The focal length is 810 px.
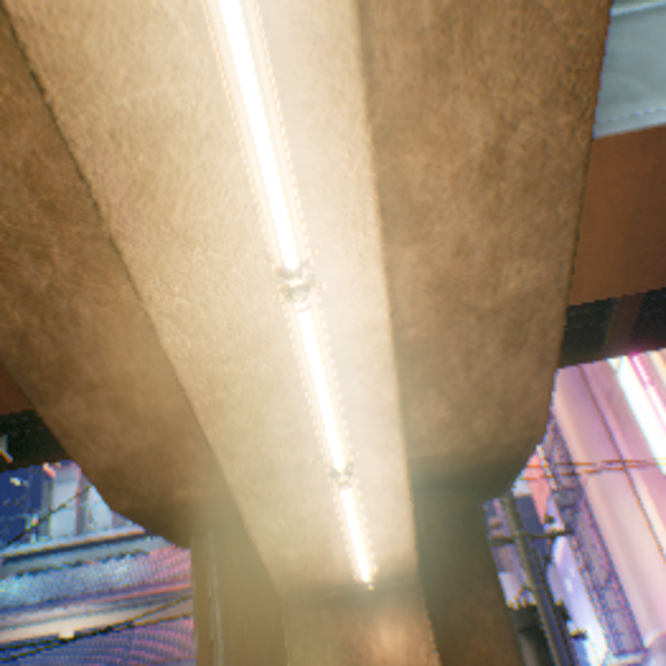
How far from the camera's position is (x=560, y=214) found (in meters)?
5.79

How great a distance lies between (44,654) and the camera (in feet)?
79.8

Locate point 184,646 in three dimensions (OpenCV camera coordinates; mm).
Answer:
(-4380, 8933, 23720)

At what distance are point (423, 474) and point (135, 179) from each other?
587 centimetres

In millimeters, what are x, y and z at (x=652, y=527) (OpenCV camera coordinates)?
(8163, 4963, 22548)

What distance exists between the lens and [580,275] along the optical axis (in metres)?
7.75

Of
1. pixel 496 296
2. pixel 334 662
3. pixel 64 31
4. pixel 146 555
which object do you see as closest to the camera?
pixel 64 31

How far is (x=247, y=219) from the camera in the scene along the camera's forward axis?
448 cm

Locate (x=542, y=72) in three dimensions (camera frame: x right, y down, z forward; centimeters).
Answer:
(120, -153, 479)

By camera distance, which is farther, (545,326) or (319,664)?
(319,664)

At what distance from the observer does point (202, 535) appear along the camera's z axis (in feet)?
33.9

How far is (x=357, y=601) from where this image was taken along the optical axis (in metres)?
8.95

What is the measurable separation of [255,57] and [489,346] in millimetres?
3931

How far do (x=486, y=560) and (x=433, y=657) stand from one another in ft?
4.57

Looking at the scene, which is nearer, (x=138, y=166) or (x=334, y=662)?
(x=138, y=166)

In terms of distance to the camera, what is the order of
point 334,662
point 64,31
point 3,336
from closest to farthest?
point 64,31 → point 3,336 → point 334,662

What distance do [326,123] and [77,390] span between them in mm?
3570

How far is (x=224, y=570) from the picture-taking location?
9669 millimetres

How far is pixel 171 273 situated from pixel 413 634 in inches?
217

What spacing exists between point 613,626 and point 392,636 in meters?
18.4

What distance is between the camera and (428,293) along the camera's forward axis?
20.5 ft

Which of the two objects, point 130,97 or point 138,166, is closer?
point 130,97

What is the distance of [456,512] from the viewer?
9.80 meters
